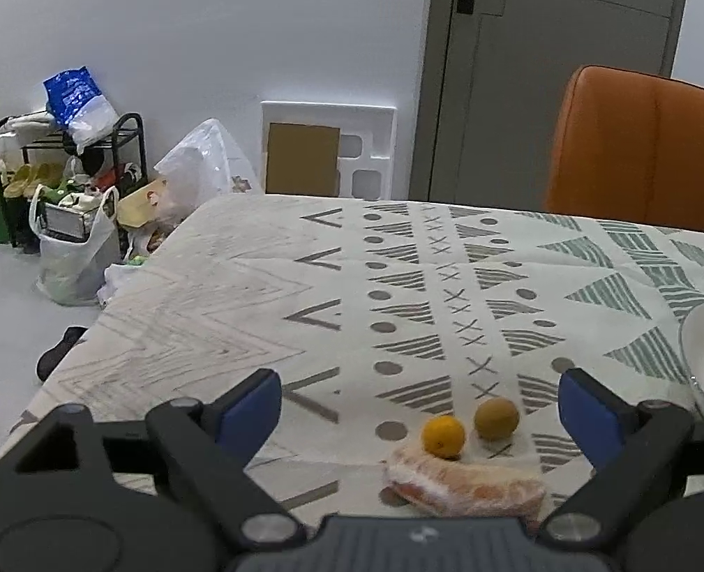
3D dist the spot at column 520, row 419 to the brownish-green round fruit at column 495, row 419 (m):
0.03
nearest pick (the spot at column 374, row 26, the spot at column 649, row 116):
spot at column 649, row 116
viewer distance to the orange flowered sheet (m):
no orange flowered sheet visible
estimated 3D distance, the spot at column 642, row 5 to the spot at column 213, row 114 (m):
1.53
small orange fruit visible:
YES
